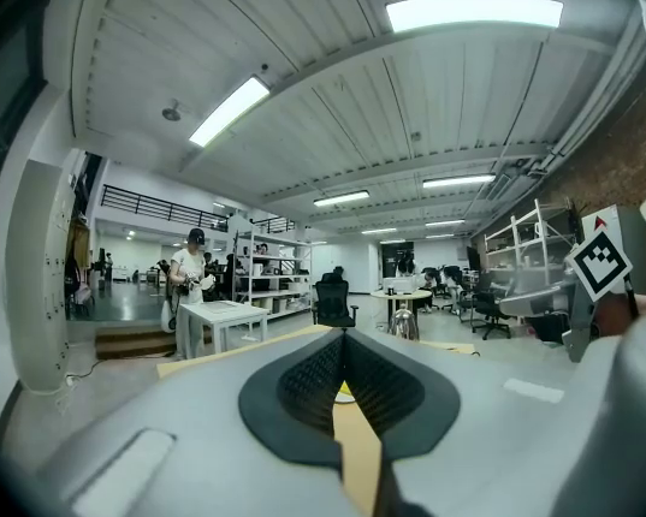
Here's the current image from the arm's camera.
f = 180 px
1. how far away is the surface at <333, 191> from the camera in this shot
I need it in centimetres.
372.8cm
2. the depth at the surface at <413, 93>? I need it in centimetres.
122.2cm
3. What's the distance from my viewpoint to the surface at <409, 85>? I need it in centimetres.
114.9cm
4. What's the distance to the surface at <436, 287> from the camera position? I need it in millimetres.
4158mm
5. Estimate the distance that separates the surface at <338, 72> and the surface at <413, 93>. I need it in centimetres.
83.0cm
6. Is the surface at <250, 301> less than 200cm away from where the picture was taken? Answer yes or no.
no
